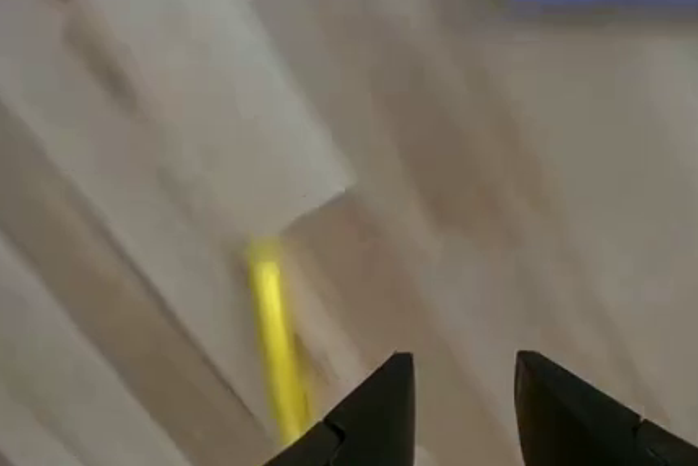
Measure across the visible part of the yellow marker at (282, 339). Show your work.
True span ≈ 1.4 cm
Endpoints: (259, 344), (297, 336)
Span in pixels = √((297 − 259)² + (344 − 336)²) = 39 px
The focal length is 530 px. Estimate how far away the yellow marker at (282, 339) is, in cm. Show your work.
Depth = focal length × true span / span in pixels = 530 × 1.4 / 39 = 19.0 cm
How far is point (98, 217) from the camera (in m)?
0.192
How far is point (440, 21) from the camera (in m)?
0.148
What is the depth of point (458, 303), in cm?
18.6
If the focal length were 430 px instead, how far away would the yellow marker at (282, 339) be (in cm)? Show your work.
Depth = focal length × true span / span in pixels = 430 × 1.4 / 39 = 15.4 cm
